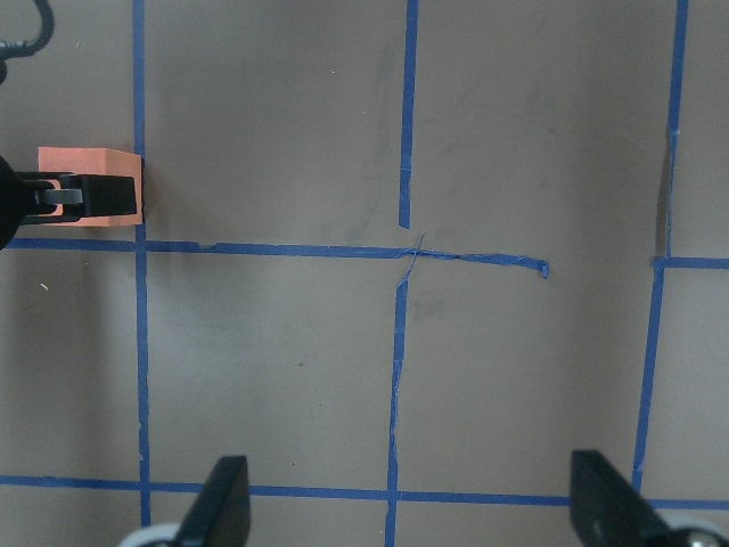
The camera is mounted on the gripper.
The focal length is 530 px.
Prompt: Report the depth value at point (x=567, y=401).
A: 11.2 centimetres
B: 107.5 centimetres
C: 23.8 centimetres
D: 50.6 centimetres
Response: D

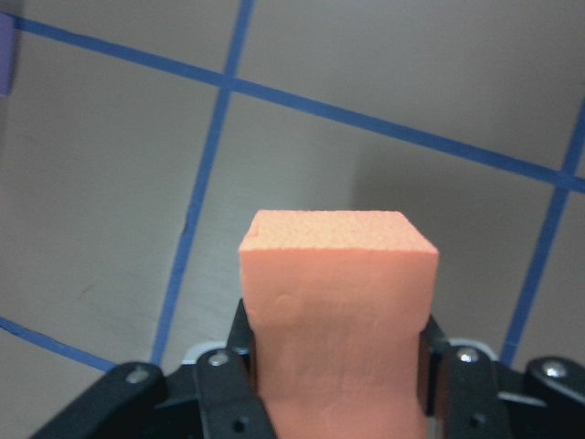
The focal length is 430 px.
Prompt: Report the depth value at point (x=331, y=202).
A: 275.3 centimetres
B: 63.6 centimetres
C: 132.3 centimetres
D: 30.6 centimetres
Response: D

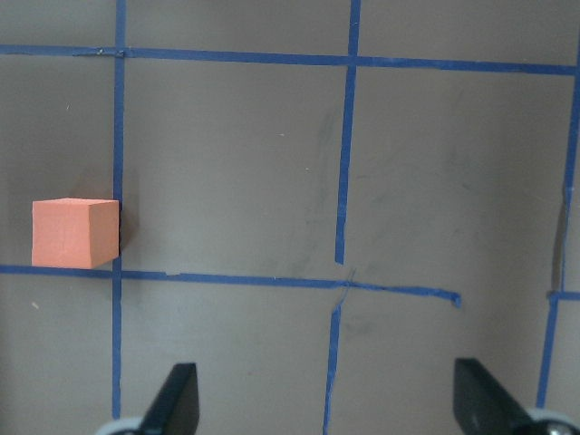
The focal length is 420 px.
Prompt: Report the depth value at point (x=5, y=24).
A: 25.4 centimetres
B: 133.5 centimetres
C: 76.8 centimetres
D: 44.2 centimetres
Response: D

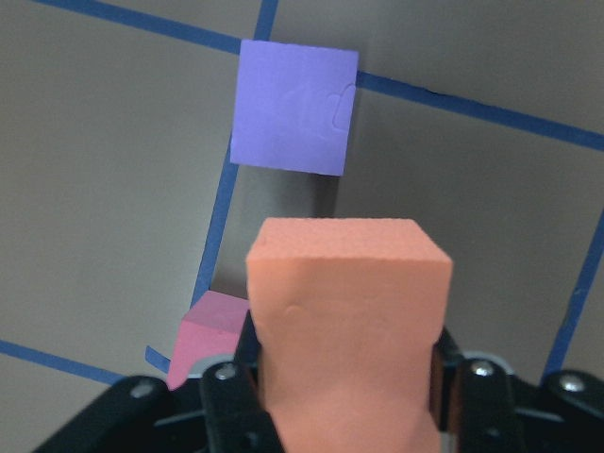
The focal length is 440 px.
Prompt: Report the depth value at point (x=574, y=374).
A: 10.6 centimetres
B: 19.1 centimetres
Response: A

